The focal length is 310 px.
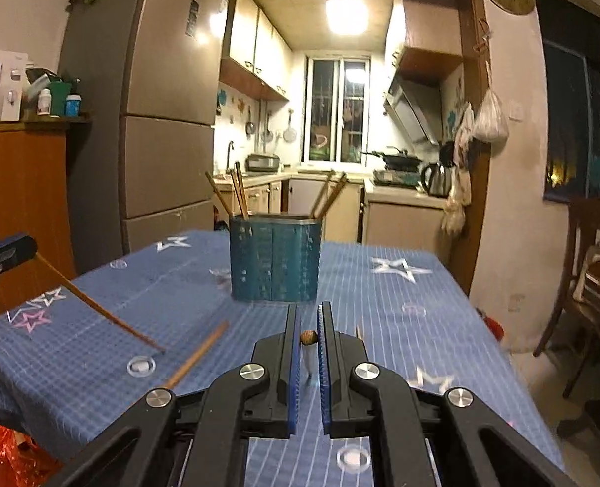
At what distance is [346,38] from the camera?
275.4cm

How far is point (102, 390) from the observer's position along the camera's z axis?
0.257 m

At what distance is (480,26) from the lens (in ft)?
3.391

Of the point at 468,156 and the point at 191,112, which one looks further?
the point at 468,156

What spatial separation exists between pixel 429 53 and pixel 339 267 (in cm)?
154.0

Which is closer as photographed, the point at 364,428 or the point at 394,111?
the point at 364,428

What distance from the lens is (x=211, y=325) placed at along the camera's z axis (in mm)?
423

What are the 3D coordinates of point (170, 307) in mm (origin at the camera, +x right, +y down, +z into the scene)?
(-211, 107, 462)

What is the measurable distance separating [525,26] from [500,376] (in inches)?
68.85

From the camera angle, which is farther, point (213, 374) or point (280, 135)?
point (280, 135)

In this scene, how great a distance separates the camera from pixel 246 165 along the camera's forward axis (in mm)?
3273

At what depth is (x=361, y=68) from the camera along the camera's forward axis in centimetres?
324.4

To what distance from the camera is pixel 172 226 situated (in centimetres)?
114.9

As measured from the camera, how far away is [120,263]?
0.628 m

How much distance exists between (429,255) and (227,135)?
250.5 centimetres

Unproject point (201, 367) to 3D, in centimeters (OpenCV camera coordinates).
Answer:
(-11.7, 14.8, 32.8)

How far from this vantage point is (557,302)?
1.265 metres

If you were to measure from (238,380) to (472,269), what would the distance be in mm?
1573

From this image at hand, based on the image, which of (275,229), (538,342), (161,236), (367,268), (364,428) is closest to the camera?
(364,428)

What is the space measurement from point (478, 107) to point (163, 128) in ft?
4.649

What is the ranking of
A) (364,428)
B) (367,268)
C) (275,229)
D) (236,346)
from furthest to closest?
1. (367,268)
2. (275,229)
3. (236,346)
4. (364,428)

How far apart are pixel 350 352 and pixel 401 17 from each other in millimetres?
2014

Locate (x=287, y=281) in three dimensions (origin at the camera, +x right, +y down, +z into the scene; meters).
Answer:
(-0.020, 0.062, 0.495)
